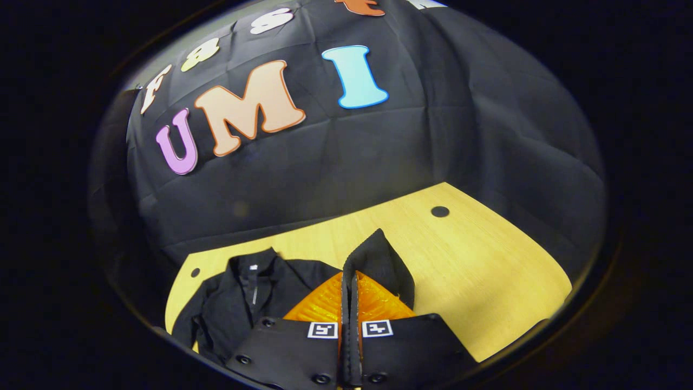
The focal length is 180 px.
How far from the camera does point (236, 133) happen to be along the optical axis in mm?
463

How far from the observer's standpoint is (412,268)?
0.322m

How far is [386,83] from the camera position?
418 millimetres

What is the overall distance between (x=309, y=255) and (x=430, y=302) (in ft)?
0.984

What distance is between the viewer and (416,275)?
0.997 feet

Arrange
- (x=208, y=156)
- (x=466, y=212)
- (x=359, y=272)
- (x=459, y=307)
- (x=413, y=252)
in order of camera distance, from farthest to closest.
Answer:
1. (x=208, y=156)
2. (x=466, y=212)
3. (x=413, y=252)
4. (x=459, y=307)
5. (x=359, y=272)

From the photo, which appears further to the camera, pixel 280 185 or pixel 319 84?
pixel 280 185

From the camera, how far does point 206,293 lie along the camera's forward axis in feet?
1.017

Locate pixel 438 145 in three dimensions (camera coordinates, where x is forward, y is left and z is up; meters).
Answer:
(0.531, -0.340, 0.269)

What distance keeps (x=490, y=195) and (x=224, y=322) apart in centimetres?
105.1

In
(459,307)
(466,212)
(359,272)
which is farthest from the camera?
(466,212)

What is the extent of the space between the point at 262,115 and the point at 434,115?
572 millimetres

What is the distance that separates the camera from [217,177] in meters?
0.530

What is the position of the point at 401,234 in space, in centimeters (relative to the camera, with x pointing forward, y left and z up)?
(41.8, -14.5, -6.1)

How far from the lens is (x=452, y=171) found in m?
0.590

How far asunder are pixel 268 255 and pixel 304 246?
3.89 inches

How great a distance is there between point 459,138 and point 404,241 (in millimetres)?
511

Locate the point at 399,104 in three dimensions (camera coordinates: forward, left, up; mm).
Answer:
(457, -183, 390)

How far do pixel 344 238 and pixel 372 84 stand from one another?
537 millimetres

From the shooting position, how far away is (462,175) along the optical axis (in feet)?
1.990

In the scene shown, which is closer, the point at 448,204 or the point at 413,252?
the point at 413,252

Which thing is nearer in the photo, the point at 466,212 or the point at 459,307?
the point at 459,307

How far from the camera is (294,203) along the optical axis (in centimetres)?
61.6
